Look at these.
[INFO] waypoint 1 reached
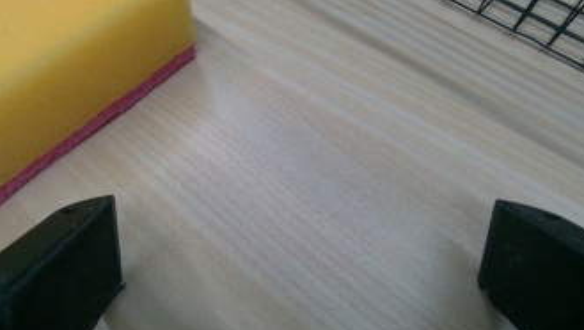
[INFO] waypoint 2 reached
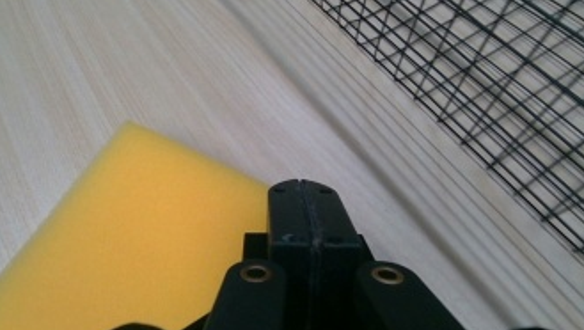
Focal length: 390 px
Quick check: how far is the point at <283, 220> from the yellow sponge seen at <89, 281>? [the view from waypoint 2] 0.072 m.
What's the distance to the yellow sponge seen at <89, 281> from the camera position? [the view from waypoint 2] 0.114 m.
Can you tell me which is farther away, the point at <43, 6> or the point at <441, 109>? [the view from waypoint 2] The point at <43, 6>.
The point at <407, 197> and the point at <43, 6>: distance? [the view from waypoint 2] 0.209 m.
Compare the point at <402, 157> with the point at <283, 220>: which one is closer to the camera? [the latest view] The point at <283, 220>.
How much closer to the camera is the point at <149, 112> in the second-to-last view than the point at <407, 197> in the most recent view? 0.029 m.
